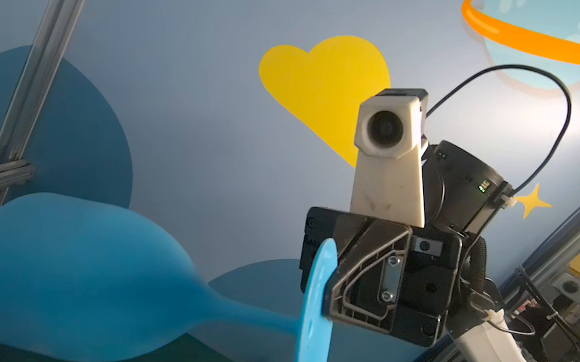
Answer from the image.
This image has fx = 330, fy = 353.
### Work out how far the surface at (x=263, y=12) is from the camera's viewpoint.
60.8 cm

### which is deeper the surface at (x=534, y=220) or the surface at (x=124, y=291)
The surface at (x=534, y=220)

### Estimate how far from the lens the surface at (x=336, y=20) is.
61.4 cm

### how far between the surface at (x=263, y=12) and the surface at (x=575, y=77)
57.0 cm

